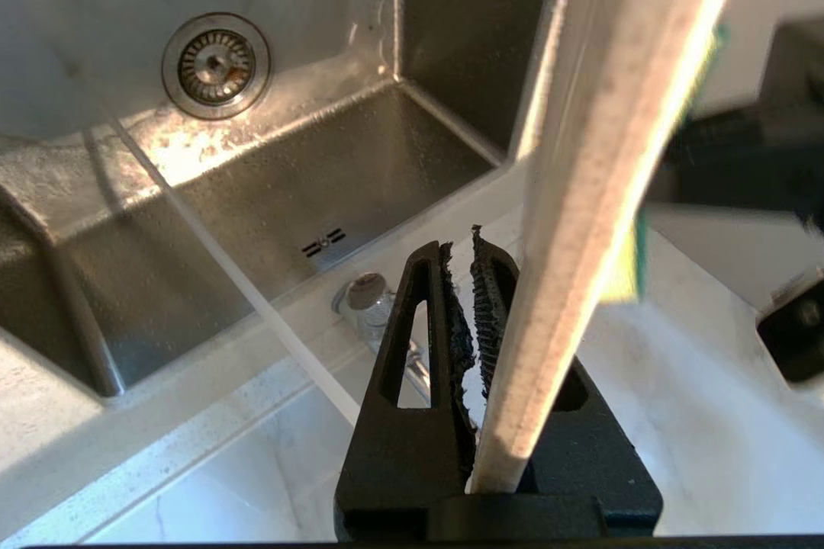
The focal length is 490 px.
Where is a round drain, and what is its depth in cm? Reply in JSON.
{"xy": [215, 56], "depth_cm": 50.7}
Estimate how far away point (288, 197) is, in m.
0.580
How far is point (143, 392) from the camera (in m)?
0.454
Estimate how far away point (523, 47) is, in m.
0.510
